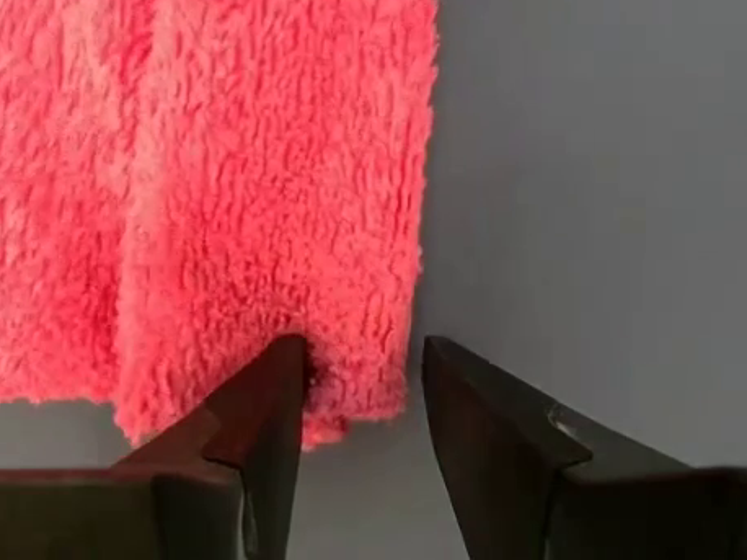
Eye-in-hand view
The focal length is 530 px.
### How far apart are the jaw tips and the bright pink terry towel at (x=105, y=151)?
0.070 m

